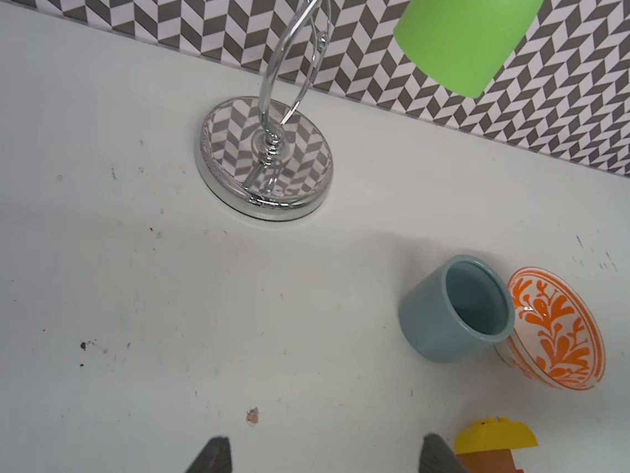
- which way would the blue-grey cup have to go, left or right, to be in the middle of the frame horizontally?
- Left.
- Is the blue-grey cup found to the left or right of the orange-patterned bowl located at 552,348 in this wrist-cam image?
- Left.
